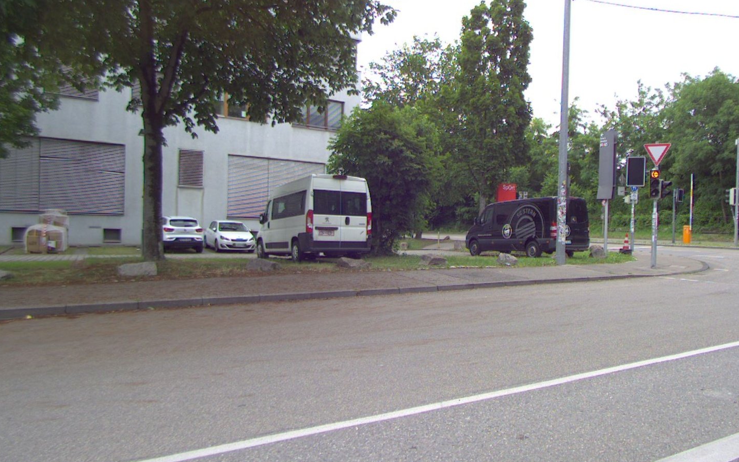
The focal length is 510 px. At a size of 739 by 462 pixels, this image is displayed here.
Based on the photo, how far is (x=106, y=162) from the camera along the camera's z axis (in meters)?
26.3

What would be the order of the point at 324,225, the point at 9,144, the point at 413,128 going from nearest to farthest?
1. the point at 324,225
2. the point at 413,128
3. the point at 9,144

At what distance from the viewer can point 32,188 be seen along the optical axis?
81.9ft

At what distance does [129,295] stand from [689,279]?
43.4 ft

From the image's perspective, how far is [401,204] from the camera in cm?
1813

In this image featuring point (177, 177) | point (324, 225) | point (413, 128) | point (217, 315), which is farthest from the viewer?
point (177, 177)

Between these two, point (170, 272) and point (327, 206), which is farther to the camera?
point (327, 206)

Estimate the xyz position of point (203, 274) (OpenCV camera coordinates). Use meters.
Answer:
(-3.58, 0.92, 11.35)

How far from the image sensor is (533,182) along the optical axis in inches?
2492

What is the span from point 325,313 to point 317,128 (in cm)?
2425

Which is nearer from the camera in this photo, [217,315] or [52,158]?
[217,315]

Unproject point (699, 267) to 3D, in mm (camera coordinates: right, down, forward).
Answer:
(11007, 1172, 16211)

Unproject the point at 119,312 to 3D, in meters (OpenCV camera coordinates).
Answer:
(-3.78, 1.20, 8.03)

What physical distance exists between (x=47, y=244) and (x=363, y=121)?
13.6 meters

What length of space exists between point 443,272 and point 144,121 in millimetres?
8055

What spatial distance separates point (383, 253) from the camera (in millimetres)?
17780

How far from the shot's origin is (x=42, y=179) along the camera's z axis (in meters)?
25.1

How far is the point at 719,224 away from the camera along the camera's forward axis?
3823 centimetres

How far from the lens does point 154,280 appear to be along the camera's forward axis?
35.1ft

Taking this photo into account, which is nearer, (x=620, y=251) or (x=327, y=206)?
(x=327, y=206)

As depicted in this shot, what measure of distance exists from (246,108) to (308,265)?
5266 mm

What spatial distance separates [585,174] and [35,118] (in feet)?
151

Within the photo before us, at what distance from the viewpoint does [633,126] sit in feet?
164
